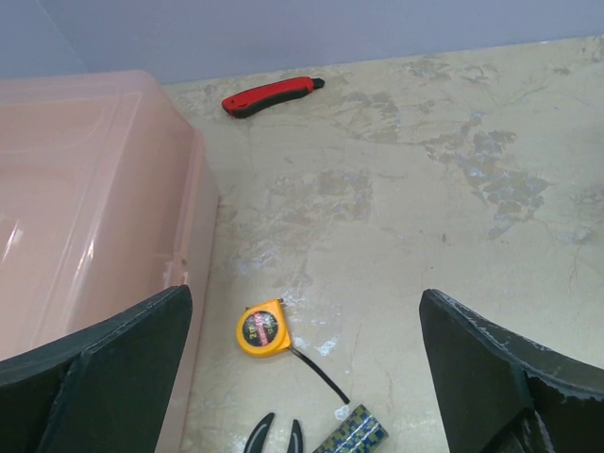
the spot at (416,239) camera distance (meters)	0.496
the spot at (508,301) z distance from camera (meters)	0.442
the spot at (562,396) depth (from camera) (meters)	0.059
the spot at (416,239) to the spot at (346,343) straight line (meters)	0.154
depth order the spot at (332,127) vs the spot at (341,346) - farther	spot at (332,127)
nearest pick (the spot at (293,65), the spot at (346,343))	spot at (346,343)
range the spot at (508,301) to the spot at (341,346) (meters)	0.194
